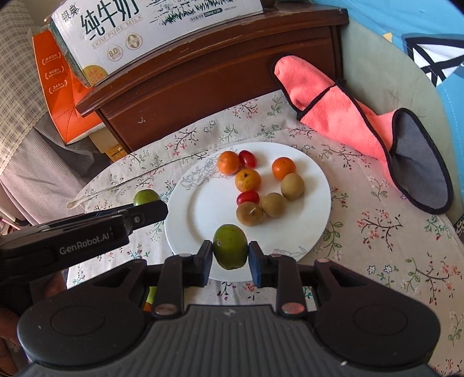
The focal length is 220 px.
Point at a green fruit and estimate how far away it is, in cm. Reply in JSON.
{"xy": [229, 241], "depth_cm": 13.6}
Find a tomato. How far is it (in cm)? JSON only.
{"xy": [250, 195], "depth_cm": 24.6}
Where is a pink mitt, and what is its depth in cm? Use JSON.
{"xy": [395, 138], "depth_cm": 21.4}
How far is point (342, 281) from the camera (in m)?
0.073
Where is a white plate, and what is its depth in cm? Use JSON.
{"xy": [202, 203], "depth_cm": 28.1}
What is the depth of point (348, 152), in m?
0.269
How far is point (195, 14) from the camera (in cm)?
25.8
